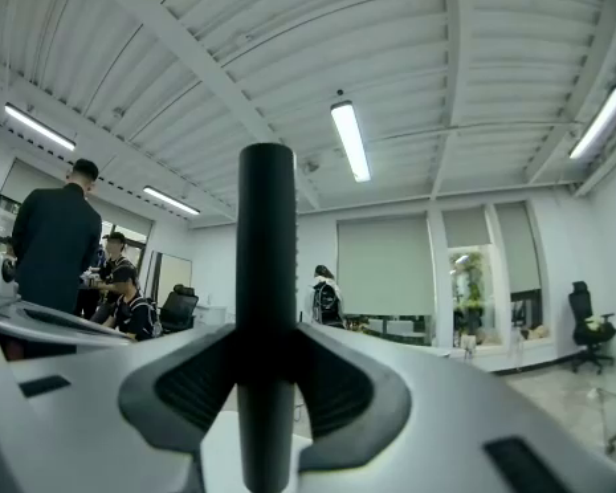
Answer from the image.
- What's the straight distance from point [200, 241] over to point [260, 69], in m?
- ~4.38 metres.
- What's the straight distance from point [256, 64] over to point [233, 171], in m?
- ~1.75 metres.
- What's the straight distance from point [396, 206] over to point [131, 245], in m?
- ~5.55 metres.
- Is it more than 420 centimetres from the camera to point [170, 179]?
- No.
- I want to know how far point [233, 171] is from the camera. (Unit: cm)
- ~277 centimetres.
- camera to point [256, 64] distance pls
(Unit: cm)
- ~123 centimetres.
